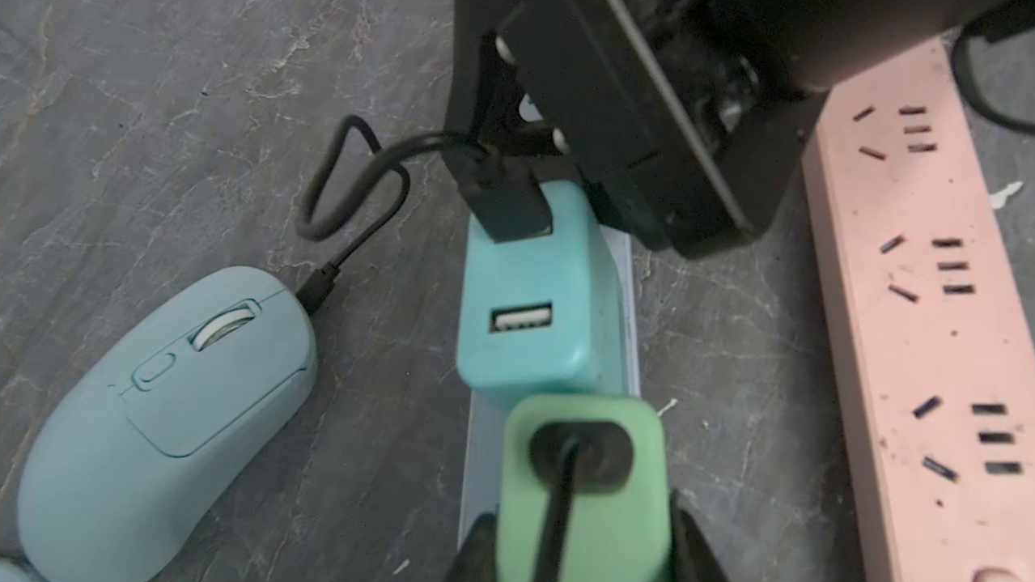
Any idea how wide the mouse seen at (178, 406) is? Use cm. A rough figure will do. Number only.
6
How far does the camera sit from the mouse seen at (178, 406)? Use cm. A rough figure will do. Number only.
17
